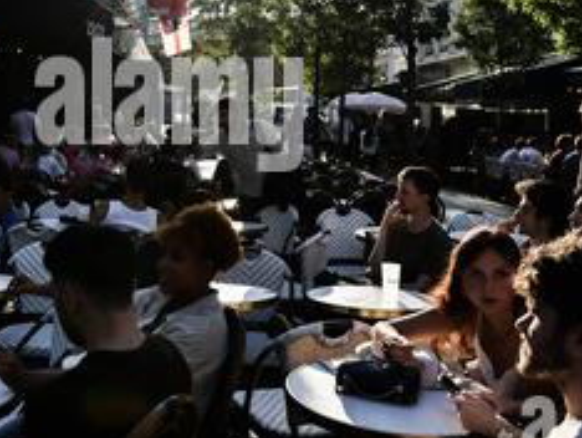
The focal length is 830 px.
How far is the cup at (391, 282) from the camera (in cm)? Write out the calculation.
Opposite edges: (390, 262), (390, 307)
Physical size ≈ 30.5 cm
Apparent size = 307 - 262 = 45 px
Depth = focal length * physical size / apparent size = 830 * 30.5 / 45 = 562.6 cm
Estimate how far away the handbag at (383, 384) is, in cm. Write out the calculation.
Opposite edges: (335, 372), (421, 387)
Physical size ≈ 35.0 cm
Apparent size = sqrt((421 - 335)^2 + (387 - 372)^2) = 87 px
Depth = focal length * physical size / apparent size = 830 * 35.0 / 87 = 333.9 cm
